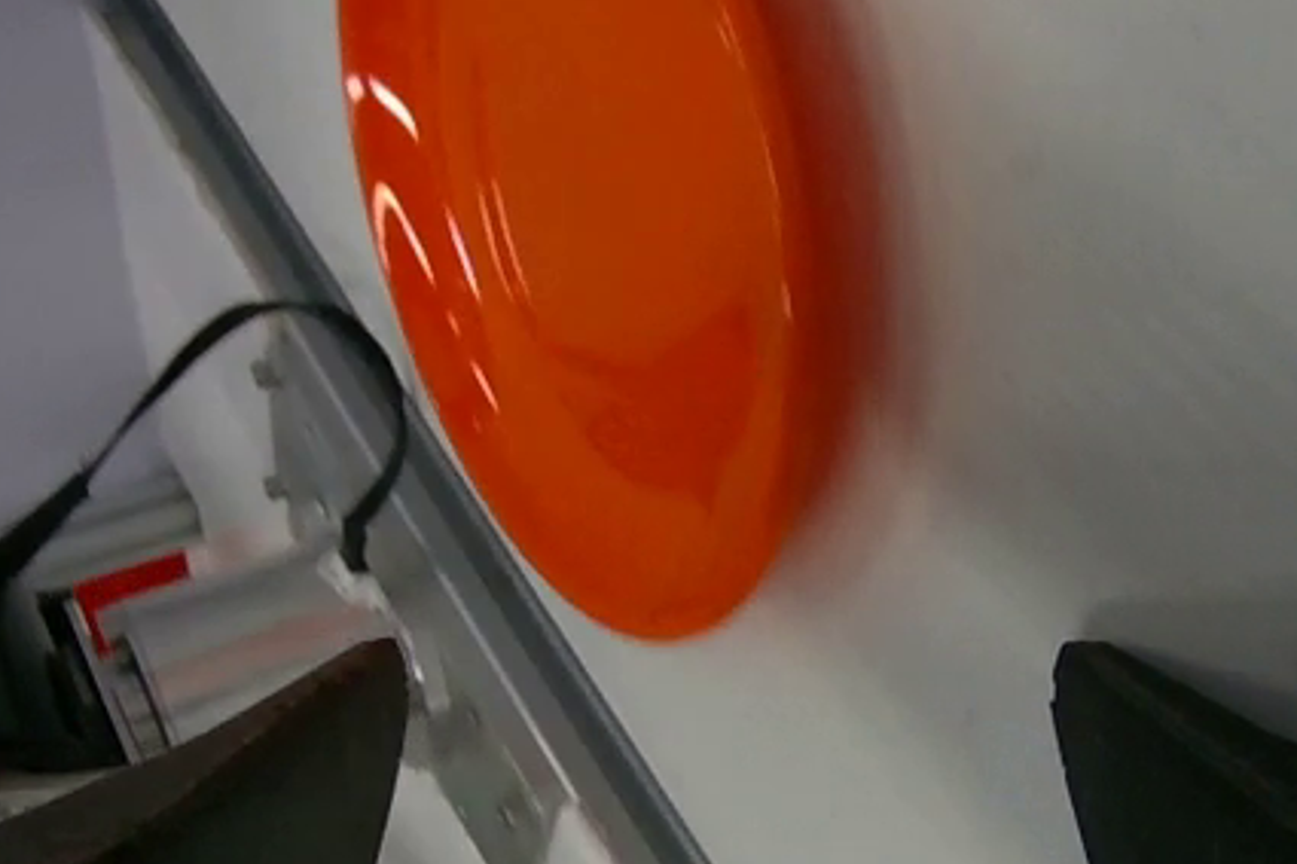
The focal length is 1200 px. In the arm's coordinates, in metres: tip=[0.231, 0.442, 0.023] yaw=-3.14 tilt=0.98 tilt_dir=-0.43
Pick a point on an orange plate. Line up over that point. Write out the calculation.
Orange plate: at (596, 203)
Going straight down, the gripper lands at: (947, 575)
Gap right in the image ~ -0.079 m
Gap up in the image ~ 0.038 m
Image right, in the arm's axes = (cos(yaw), sin(yaw)) = (cos(-3.14), sin(-3.14)) = (-1.000, -0.002)
Image up, in the arm's axes = (-sin(yaw), cos(yaw)) = (0.002, -1.000)
Move = gap right * image right + gap up * image up = -0.079 * (-1.000, -0.002) + 0.038 * (0.002, -1.000) = (0.079, -0.038) m
New position = tip + move = (0.231, 0.442) + (0.079, -0.038) = (0.310, 0.404) m
Length of the move = sqrt(0.079**2 + (-0.038)**2) = 0.088 m
Lined up already (within 0.02 m)? 0.088 >= 0.02, so no
